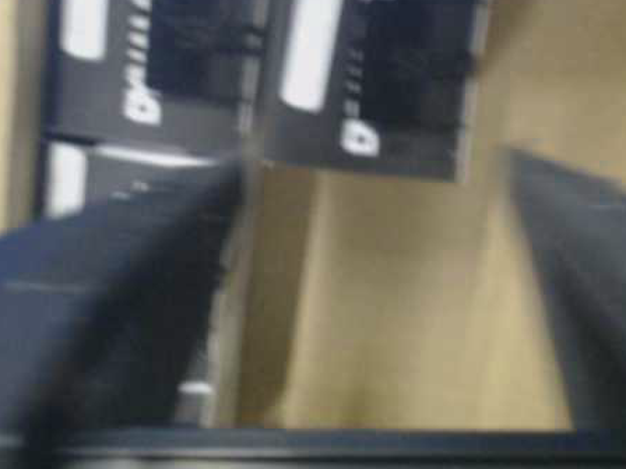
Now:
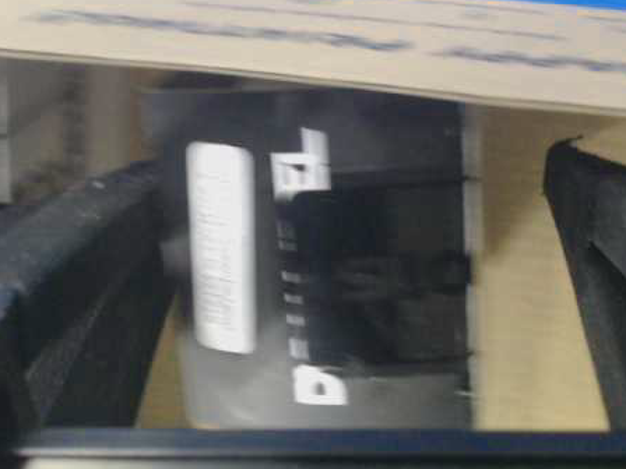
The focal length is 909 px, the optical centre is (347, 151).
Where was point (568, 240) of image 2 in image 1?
on the gripper
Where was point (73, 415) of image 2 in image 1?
on the gripper
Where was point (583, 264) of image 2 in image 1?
on the gripper
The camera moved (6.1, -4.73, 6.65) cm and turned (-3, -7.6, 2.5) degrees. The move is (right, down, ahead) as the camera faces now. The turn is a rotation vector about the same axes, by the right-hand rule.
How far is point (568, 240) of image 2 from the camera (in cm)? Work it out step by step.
In image 1: it moves with the camera, so can't triangulate
Depth by eye ≈ 15.2 cm
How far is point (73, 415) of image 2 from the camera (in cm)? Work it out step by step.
In image 1: it moves with the camera, so can't triangulate
Depth by eye ≈ 11.6 cm
